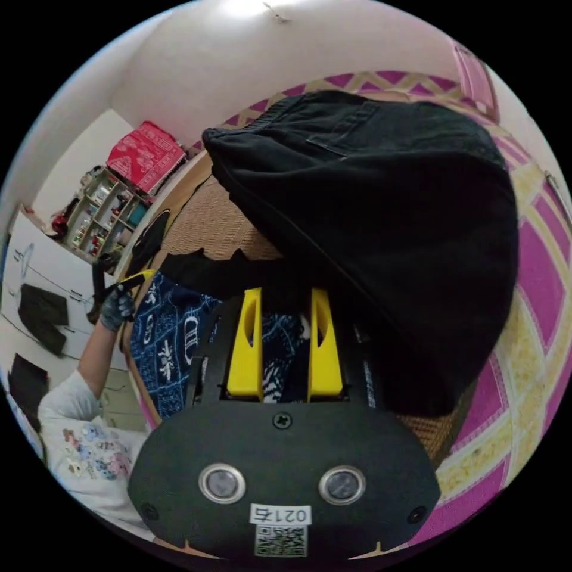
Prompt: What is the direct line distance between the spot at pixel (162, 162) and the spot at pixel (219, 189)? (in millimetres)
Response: around 2489 mm

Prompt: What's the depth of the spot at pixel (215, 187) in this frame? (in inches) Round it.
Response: around 19 in

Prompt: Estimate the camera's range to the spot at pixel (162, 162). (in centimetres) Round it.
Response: around 161 cm

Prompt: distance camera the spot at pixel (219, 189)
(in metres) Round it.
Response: around 0.46 m

